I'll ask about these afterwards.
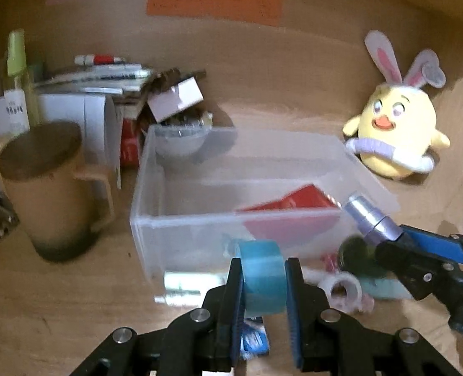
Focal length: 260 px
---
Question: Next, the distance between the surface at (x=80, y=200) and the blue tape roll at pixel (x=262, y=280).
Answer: Around 18.4 centimetres.

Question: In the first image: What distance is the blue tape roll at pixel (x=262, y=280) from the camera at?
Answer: Depth: 10.4 centimetres.

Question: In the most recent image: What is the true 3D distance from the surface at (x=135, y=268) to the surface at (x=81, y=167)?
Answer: Somewhere around 10.7 centimetres.

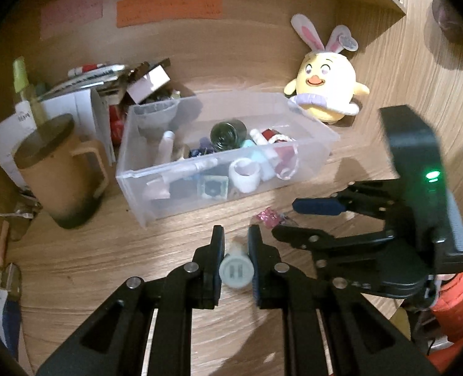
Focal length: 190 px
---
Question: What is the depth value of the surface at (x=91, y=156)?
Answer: Maybe 17.7 centimetres.

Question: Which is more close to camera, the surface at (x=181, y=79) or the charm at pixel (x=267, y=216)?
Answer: Looks like the charm at pixel (x=267, y=216).

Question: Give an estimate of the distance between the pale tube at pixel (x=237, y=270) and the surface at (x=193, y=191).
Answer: Best guess: 11.9 centimetres.

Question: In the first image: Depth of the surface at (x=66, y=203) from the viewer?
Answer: 19.0 centimetres.

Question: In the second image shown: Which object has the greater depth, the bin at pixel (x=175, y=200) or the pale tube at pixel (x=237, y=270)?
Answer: The more distant is the bin.

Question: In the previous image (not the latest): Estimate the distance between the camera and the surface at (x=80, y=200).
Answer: I'd say 20.5 centimetres.

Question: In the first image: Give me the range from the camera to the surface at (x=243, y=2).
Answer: About 32.1 centimetres from the camera.

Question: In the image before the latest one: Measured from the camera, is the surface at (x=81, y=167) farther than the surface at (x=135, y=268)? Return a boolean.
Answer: false

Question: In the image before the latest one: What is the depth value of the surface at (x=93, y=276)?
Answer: Approximately 21.4 centimetres.

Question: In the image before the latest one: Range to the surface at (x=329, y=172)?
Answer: 36.2 centimetres from the camera.

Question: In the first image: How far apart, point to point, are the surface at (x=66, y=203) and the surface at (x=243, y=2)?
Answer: I'd say 35.9 centimetres.

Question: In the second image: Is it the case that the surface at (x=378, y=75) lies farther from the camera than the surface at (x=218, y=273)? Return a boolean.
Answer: true

